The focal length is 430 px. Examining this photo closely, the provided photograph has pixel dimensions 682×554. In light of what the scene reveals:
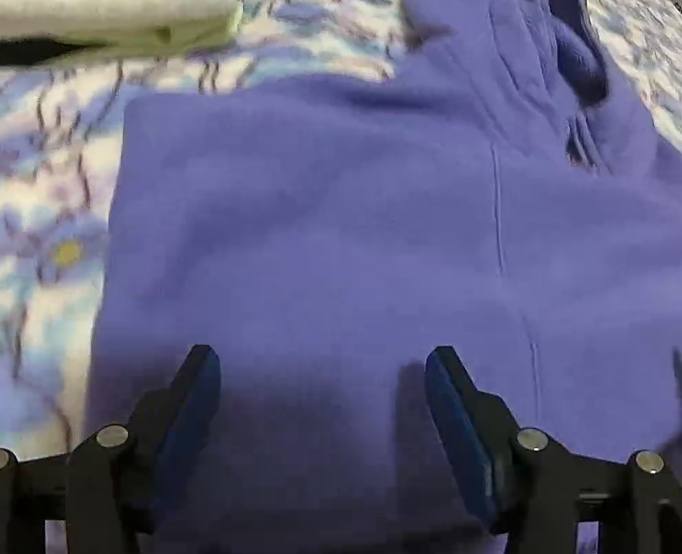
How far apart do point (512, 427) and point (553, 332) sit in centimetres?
9.0

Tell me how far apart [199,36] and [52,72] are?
104mm

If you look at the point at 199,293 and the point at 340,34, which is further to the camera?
the point at 340,34

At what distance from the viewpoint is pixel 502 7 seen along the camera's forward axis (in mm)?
255

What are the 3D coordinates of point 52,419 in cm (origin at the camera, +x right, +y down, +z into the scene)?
(-10.5, 5.5, 12.5)

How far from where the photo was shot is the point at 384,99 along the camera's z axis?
203 mm

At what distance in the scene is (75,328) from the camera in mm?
144

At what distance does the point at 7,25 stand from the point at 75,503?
0.967 feet

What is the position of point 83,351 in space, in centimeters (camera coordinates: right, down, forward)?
(-9.8, 3.0, 14.0)

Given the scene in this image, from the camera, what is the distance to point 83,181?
175mm

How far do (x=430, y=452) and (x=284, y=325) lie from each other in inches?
2.48

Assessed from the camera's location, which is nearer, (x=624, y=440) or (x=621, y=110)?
(x=624, y=440)

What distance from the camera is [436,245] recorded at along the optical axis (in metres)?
0.169

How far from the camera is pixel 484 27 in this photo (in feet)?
0.821

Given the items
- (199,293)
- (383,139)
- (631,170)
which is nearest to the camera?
(199,293)

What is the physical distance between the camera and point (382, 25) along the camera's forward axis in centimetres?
27.5

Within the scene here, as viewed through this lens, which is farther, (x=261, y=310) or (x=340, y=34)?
(x=340, y=34)

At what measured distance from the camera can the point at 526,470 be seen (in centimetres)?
7.1

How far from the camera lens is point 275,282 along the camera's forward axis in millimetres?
148

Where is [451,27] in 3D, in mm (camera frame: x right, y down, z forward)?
(76, -163, 240)

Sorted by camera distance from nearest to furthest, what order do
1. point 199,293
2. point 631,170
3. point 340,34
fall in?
point 199,293, point 631,170, point 340,34

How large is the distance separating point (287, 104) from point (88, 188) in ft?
0.343

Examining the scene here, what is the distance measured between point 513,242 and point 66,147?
225 mm
